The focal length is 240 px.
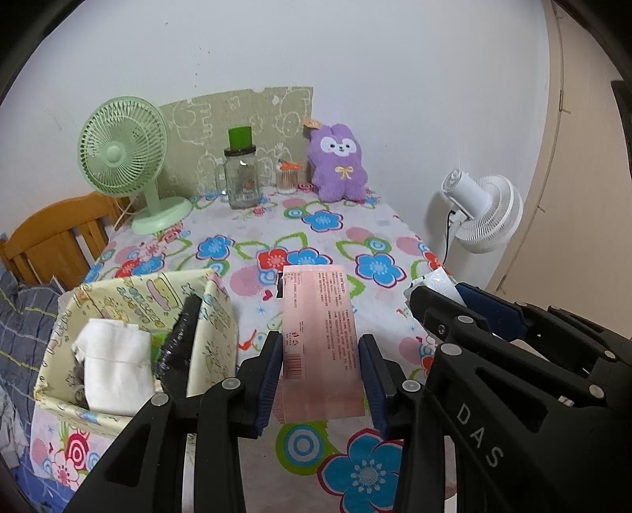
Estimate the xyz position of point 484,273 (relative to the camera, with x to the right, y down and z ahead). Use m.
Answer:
(0.968, -0.014, 1.186)

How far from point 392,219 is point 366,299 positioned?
0.850ft

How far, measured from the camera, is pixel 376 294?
0.330 meters

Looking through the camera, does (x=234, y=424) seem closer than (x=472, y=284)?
Yes

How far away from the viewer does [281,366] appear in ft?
0.385

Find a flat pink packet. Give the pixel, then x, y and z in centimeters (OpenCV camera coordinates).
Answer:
[320,339], at (0.1, 3.2, 11.9)

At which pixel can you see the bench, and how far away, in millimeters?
[316,220], 486 millimeters

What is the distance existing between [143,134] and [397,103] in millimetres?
646

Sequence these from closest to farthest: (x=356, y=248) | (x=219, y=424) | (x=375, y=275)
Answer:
1. (x=219, y=424)
2. (x=375, y=275)
3. (x=356, y=248)

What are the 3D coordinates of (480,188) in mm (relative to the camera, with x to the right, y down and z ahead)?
(496, -268, 591)

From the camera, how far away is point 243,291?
0.329m

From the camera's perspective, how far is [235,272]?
1.172ft

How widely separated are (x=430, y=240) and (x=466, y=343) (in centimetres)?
94.9

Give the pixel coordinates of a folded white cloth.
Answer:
(115, 362)

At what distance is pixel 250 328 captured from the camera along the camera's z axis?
0.921 feet

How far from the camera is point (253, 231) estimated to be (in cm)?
45.1

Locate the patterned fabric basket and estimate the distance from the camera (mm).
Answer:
(215, 311), 192 mm

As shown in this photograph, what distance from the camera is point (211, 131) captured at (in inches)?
19.91

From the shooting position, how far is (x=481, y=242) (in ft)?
1.996

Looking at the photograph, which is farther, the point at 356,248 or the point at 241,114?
the point at 241,114

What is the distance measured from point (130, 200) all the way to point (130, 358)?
0.627m
